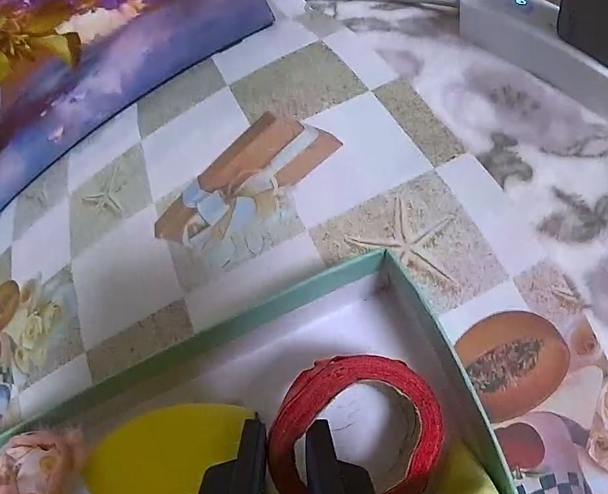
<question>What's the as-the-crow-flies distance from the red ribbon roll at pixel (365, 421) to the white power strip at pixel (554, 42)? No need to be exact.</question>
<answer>about 21 centimetres</answer>
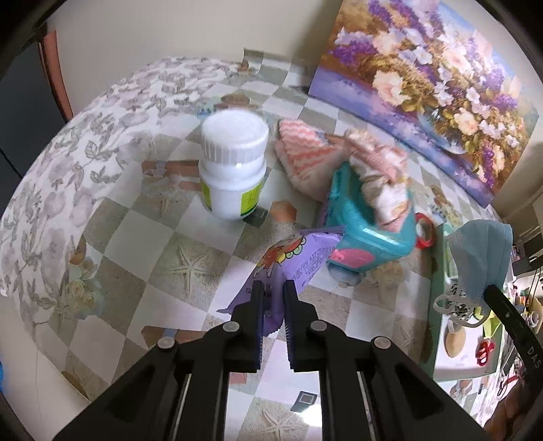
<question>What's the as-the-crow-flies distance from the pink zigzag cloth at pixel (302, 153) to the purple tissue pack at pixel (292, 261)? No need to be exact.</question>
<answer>about 17 centimetres</answer>
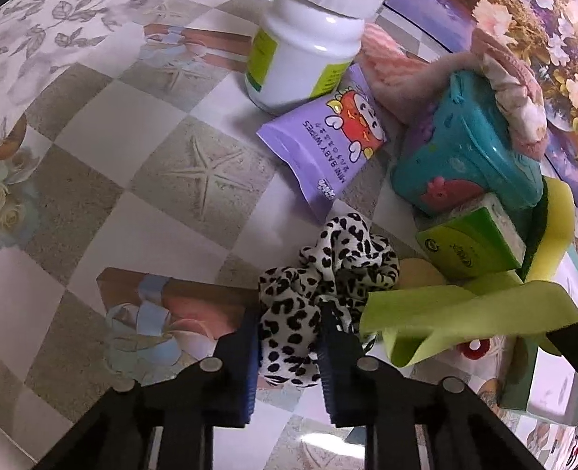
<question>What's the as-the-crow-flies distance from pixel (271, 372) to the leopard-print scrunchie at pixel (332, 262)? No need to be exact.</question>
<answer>about 6 centimetres</answer>
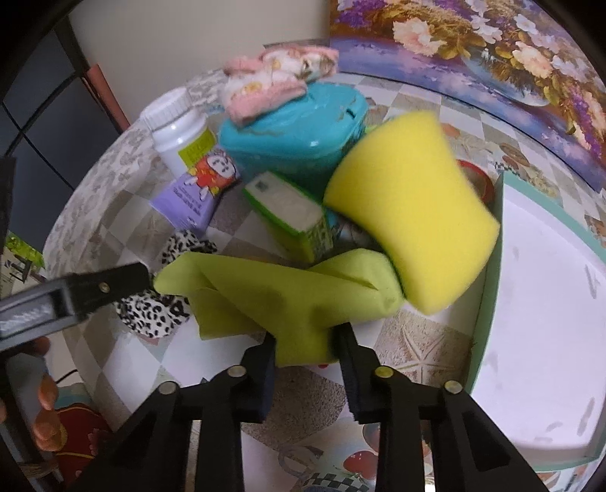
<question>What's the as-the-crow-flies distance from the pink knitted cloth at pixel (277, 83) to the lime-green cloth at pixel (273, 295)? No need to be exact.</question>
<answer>about 11 centimetres</answer>
